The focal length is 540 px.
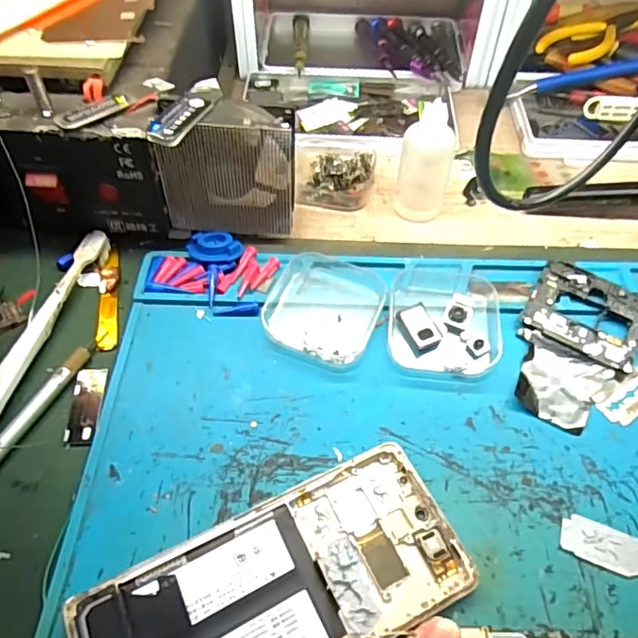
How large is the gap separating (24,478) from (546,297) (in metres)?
0.305

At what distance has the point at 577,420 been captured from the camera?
0.289 metres

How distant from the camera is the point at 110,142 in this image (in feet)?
0.970

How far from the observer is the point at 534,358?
31.2 centimetres

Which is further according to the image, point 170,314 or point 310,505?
point 170,314

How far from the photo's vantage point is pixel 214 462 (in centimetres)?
27.3

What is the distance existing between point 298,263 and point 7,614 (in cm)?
23.2

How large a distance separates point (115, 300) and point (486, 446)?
0.232 metres

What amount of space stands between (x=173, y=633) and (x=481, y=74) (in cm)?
46.7

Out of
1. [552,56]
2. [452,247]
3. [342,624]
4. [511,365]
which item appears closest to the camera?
[342,624]

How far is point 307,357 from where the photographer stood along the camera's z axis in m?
0.309

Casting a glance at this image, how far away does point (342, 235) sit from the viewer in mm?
377

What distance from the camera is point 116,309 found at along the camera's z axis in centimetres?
33.1

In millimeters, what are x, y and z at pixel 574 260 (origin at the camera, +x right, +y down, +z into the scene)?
(165, -38, 349)

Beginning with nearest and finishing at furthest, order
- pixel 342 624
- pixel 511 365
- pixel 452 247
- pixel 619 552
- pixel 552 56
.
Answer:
1. pixel 342 624
2. pixel 619 552
3. pixel 511 365
4. pixel 452 247
5. pixel 552 56

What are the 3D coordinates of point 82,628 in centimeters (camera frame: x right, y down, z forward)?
(-9.7, 12.6, 22.1)

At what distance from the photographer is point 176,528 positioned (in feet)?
0.832

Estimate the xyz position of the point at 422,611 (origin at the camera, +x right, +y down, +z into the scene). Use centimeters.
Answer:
(4.4, 12.4, 23.0)

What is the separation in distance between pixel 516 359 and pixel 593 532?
0.096 metres

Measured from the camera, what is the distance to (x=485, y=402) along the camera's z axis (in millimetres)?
295

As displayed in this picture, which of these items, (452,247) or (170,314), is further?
(452,247)

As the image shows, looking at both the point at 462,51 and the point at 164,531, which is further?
the point at 462,51

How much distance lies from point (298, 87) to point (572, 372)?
33.9cm
